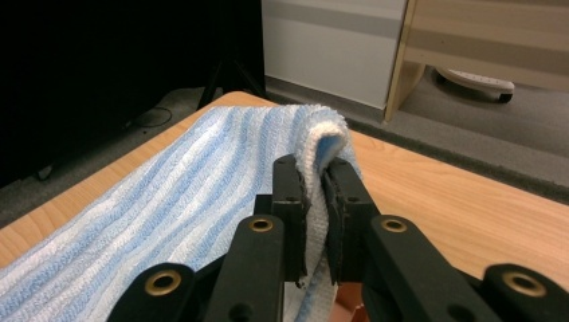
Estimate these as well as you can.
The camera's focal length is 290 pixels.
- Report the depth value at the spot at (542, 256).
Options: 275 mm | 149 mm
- 275 mm
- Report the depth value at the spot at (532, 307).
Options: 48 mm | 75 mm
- 48 mm
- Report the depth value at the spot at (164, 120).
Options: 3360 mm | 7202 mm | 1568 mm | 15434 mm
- 1568 mm
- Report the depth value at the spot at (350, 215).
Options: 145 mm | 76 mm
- 76 mm
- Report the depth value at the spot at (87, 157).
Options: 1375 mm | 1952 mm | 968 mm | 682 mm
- 1375 mm
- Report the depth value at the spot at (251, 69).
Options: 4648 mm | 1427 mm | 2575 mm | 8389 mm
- 1427 mm
